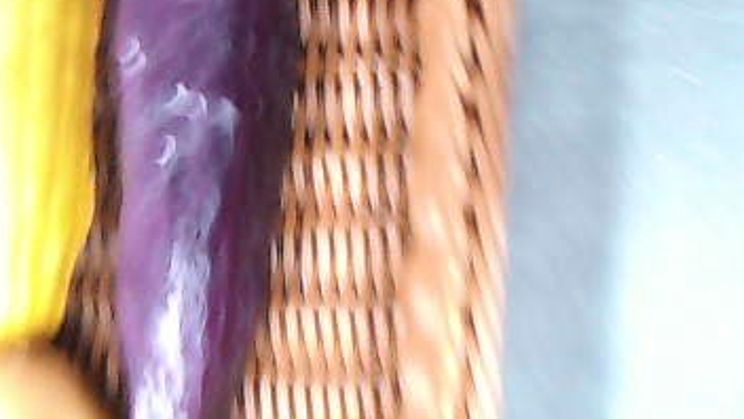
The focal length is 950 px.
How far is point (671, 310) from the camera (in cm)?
25.4
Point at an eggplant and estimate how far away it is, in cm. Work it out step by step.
Pixel: (195, 174)
Edge pixels: (119, 214), (277, 214)
Apparent span = 277 - 119 = 158 px
Real span ~ 3.7 cm
Depth = focal length * real span / apparent span = 950 * 3.7 / 158 = 22.2 cm
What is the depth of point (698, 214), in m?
0.249
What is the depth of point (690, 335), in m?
0.254
